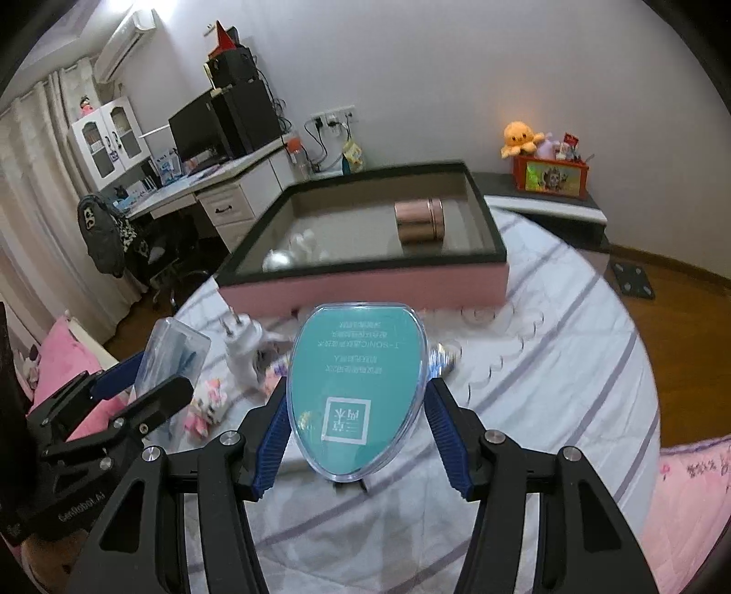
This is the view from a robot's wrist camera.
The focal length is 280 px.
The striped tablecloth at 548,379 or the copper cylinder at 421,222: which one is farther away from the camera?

the copper cylinder

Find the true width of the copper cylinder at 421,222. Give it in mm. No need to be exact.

51 mm

